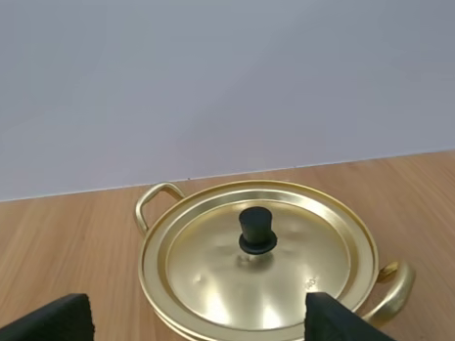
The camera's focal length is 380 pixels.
The black knob has a width of 21 mm.
Along its longest axis, the black knob measures 33 mm.
The z-distance from the camera to the black knob is 258 mm.
